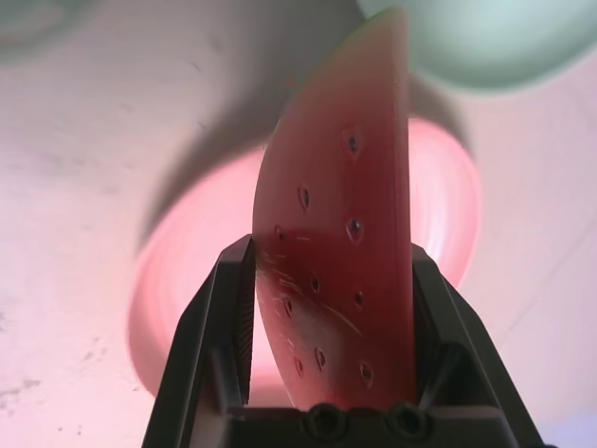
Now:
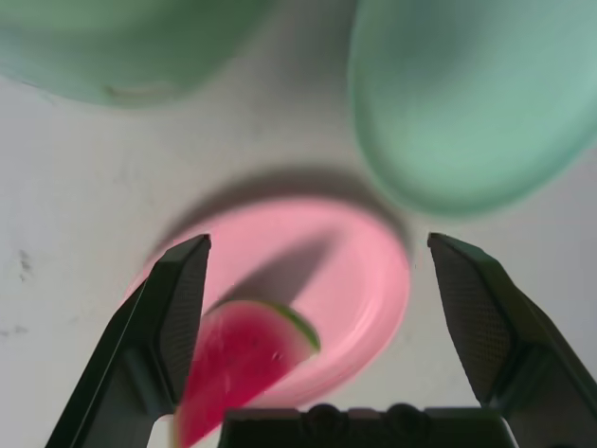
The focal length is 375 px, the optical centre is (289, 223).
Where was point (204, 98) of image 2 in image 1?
[113, 49]
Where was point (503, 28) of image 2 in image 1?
out of view
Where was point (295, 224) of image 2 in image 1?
hidden
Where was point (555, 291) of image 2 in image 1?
out of view
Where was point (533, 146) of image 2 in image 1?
out of view
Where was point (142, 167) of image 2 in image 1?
[75, 169]
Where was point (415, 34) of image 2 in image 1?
out of view
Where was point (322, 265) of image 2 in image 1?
hidden
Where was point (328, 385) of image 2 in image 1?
hidden
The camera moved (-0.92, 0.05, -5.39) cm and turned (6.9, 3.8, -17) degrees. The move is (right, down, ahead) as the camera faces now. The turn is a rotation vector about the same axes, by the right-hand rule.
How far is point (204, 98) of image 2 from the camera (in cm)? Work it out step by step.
In image 1: (113, 49)
Lens distortion: small
With the camera's turn undone = (113, 49) rotated by (-6.9, -3.8, 17) degrees = (144, 51)
Disparity in x = 144 - 204 = -60 px
Pixels from centre = 144 - 289 = -145 px
Depth = (focal length × move right - pixels from centre × move ahead) / disparity = (375 × (-0.92) - (-145) × (-5.39)) / (-60) = (-345 - 781.55) / (-60) = -1126.55 / (-60) = 18.8 cm
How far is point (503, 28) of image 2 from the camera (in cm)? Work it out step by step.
In image 1: out of view, so can't triangulate
Depth ≈ 20.1 cm
